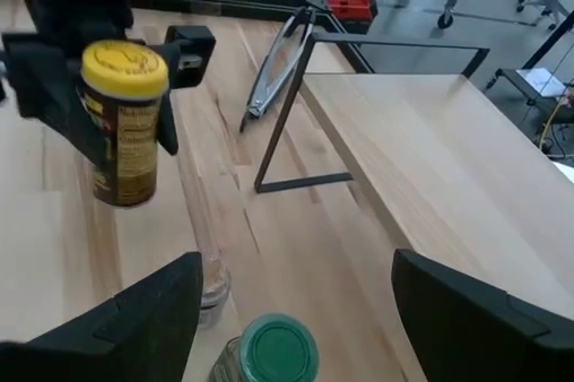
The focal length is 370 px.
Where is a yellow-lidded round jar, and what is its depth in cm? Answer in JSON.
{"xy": [124, 69], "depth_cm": 21.5}
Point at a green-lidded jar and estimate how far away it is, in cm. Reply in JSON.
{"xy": [264, 369], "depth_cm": 18.9}
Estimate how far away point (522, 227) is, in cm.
25.2
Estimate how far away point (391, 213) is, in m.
0.23
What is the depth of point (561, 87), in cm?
247.7
